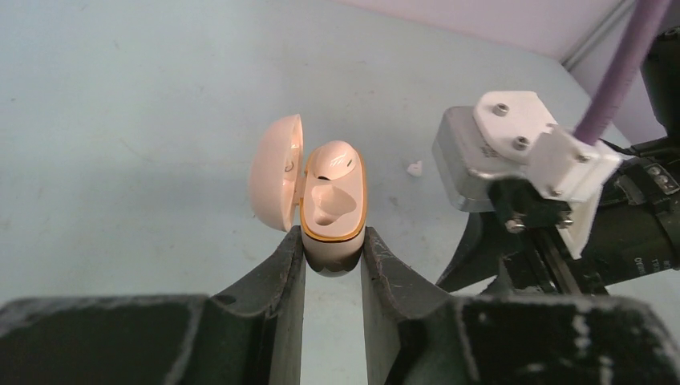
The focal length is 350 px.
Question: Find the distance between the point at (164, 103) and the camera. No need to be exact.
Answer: Close to 36 cm.

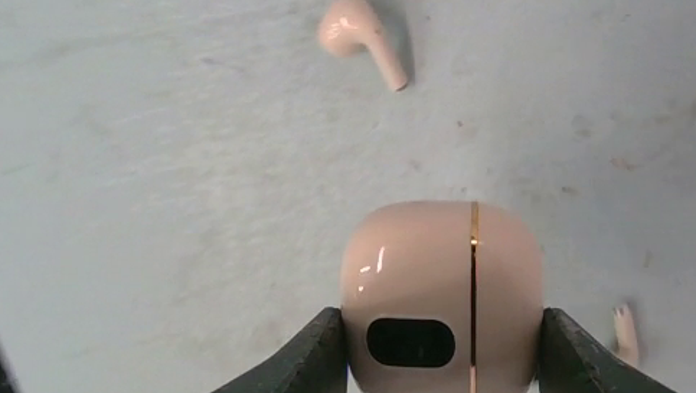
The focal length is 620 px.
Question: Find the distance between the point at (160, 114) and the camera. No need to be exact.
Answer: Close to 22 cm.

